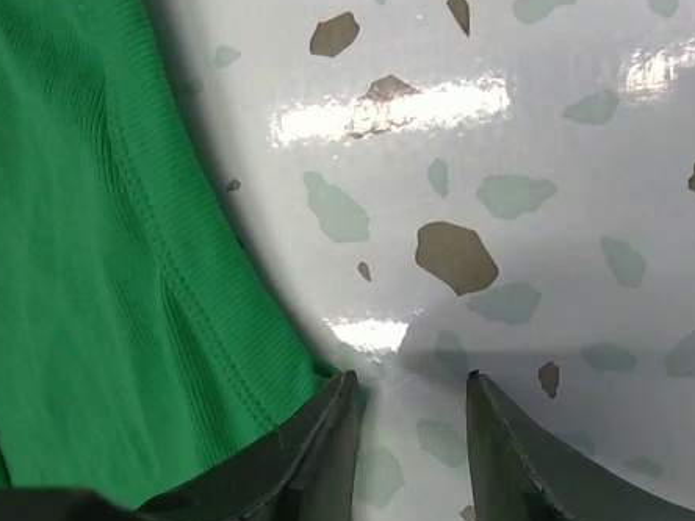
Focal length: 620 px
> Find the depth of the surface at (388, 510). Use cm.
17.0
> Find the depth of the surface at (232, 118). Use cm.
16.9
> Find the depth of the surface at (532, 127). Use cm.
12.8
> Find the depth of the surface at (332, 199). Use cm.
15.8
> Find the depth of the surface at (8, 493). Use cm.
3.5
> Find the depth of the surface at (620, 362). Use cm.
12.7
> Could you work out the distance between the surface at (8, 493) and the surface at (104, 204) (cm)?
16.3
